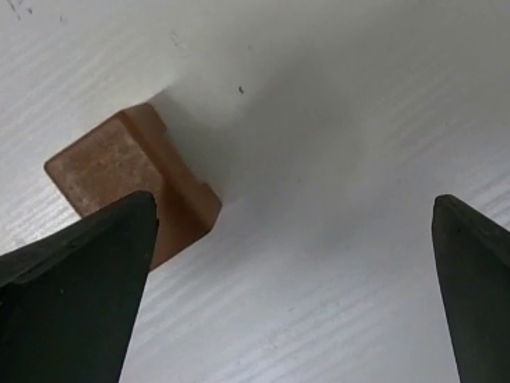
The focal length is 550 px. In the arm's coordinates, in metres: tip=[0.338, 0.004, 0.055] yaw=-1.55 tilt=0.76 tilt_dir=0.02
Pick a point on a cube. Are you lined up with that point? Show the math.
Cube: pixel (126, 171)
Spot straight below the gripper: (297, 178)
Error right in the image ≈ -0.049 m
Error up in the image ≈ 0.007 m
Image right, in the arm's axes = (cos(yaw), sin(yaw)) = (cos(-1.55), sin(-1.55)) = (0.021, -1.000)
Image up, in the arm's axes = (-sin(yaw), cos(yaw)) = (1.000, 0.021)
Move = error right · image right + error up · image up = -0.049 · (0.021, -1.000) + 0.007 · (1.000, 0.021) = (0.006, 0.049) m
Goal = tip + move = (0.338, 0.004) + (0.006, 0.049) = (0.344, 0.053) m
Distance to move = √(0.006² + 0.049²) = 0.049 m
Lined up (within 0.02 m)? 0.049 ≥ 0.02, so no
